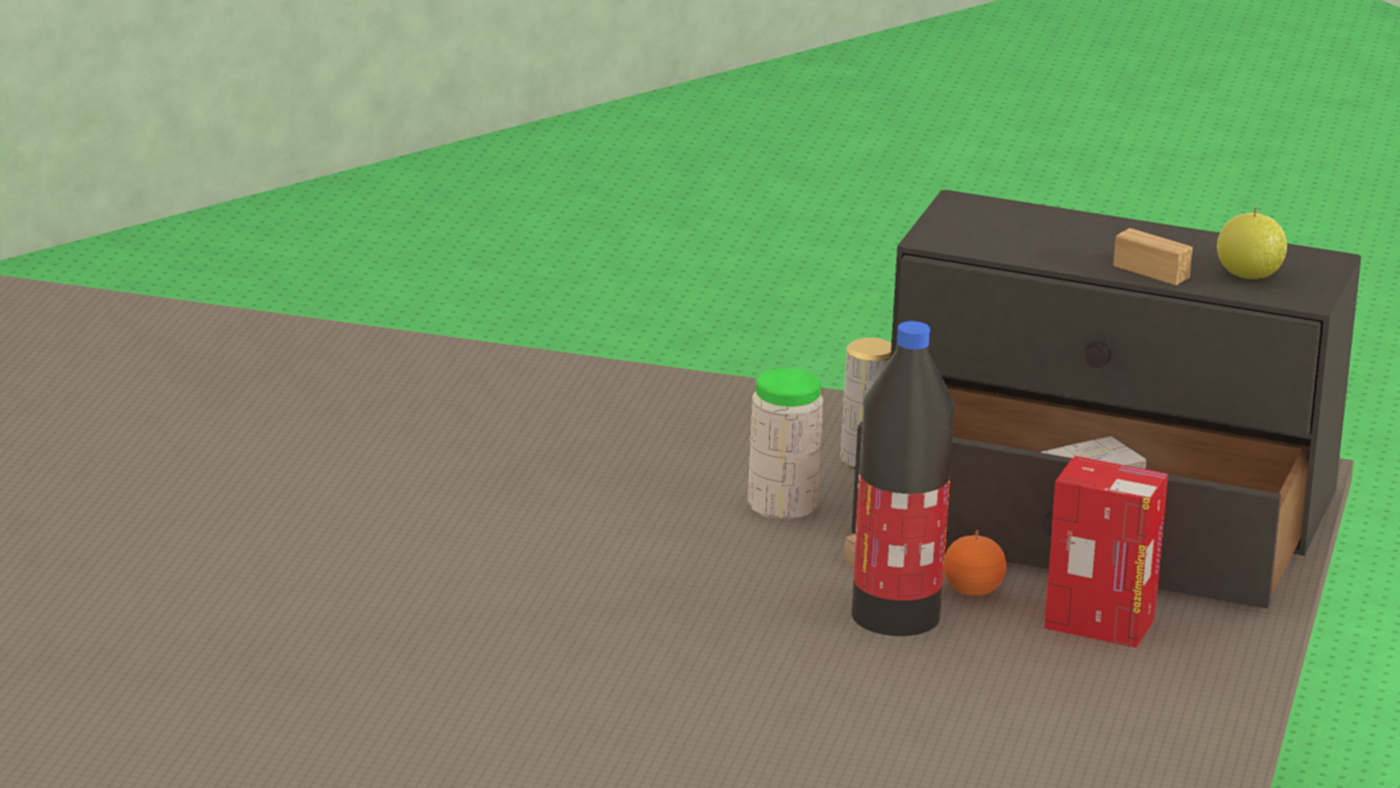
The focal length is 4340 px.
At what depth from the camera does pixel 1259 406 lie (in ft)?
14.401

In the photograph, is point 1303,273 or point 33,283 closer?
point 1303,273

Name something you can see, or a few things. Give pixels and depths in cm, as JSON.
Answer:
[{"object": "box", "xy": [1105, 551], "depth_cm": 422.4}, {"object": "jar", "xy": [785, 444], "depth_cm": 443.8}]

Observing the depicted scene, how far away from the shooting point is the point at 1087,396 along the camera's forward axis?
4.447 metres

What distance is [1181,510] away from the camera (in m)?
4.313

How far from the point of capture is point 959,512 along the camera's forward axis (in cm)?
439.4

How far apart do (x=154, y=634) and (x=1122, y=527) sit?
0.943m

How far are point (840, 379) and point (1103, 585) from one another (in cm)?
205.2

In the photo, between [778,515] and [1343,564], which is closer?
[778,515]

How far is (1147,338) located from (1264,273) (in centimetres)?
13.5

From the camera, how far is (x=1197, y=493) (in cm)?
430.0

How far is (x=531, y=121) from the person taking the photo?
23.509 feet

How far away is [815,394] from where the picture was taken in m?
4.434

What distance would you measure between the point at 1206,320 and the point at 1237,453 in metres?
0.167

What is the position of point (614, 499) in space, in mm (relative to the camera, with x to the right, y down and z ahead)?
(-89, 110, 4511)

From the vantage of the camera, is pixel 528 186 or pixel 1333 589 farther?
pixel 528 186

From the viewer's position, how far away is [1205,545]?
4.319 meters

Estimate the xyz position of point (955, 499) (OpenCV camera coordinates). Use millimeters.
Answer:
(258, 107, 4390)
